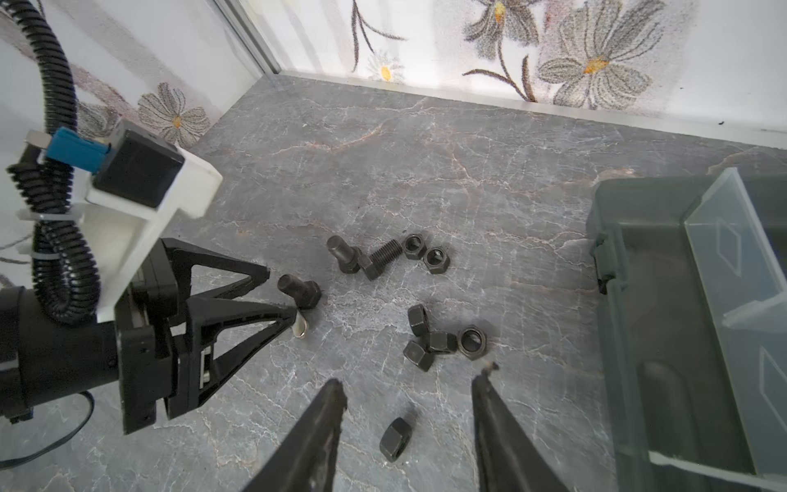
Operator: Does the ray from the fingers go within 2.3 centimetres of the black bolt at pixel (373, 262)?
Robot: No
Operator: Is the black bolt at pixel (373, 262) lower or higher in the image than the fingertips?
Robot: Higher
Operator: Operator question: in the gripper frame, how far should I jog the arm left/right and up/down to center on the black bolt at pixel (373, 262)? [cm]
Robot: 2.5 left; 4.6 down
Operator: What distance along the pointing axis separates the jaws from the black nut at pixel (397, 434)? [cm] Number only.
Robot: 4.6
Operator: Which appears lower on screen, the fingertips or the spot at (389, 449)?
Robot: The spot at (389, 449)
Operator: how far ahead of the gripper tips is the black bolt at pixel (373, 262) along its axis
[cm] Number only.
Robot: 15.4
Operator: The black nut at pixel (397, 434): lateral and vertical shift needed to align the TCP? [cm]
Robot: 0.2 left; 10.4 down
